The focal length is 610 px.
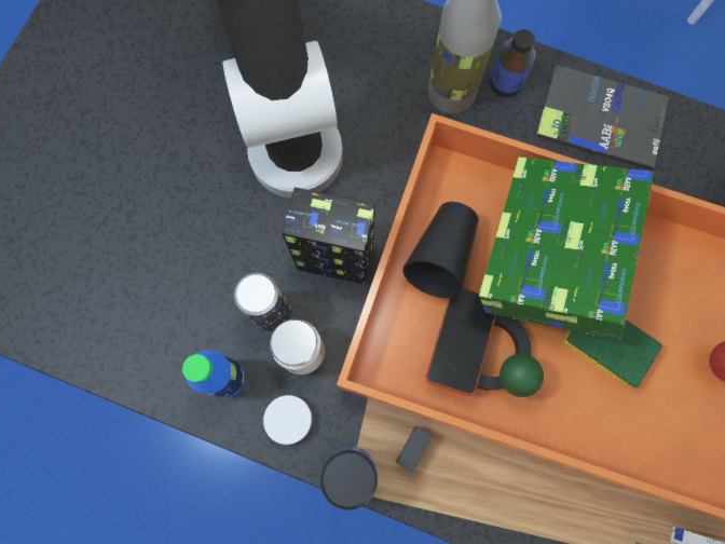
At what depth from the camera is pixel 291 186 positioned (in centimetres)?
88.0

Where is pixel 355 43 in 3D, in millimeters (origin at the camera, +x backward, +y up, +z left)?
(-976, 365, 11)

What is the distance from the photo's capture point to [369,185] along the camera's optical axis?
3.011 feet

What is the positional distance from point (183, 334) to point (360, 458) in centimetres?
32.2

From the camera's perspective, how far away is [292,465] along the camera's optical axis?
0.82m

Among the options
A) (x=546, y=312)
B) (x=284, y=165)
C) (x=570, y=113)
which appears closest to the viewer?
(x=546, y=312)

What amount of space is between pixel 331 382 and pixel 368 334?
8.4cm

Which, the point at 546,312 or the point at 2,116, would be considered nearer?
the point at 546,312

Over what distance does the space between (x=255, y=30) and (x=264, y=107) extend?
0.11 meters

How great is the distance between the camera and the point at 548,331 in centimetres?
85.7

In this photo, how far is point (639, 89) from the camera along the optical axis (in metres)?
0.94

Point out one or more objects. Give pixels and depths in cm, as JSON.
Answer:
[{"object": "can", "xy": [349, 478], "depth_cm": 69.8}, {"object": "sponge", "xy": [617, 354], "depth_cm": 81.7}]

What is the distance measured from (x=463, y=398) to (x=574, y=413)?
0.508 ft

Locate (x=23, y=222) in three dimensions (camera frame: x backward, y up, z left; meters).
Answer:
(-0.905, 0.071, 0.491)

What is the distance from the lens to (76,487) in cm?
159.6

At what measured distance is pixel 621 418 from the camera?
827mm

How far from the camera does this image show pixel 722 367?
2.618ft

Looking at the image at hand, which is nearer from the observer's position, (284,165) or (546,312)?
(546,312)
